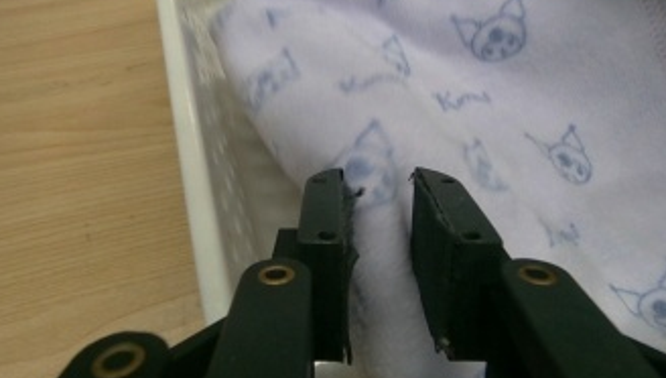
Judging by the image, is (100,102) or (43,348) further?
(100,102)

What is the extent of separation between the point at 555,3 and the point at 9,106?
266 millimetres

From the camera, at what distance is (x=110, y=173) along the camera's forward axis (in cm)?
20.3

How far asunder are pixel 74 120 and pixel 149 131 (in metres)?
0.040

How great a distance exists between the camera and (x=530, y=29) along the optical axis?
0.183 metres

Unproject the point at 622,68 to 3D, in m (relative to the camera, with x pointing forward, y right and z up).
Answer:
(0.185, 0.123, 0.051)

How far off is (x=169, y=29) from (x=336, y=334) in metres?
0.097

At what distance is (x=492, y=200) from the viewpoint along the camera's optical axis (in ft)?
0.425

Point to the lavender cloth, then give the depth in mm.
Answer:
(512, 90), 185 mm

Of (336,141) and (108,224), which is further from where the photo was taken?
(108,224)

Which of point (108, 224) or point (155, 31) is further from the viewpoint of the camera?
point (155, 31)

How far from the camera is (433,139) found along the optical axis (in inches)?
5.06

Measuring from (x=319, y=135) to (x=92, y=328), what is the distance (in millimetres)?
118

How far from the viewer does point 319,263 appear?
7.7 centimetres

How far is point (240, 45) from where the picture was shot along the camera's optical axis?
15.6cm

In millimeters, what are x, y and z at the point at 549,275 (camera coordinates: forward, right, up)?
(70, 34, -14)

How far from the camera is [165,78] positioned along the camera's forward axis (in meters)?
0.235

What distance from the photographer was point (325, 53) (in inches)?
5.78
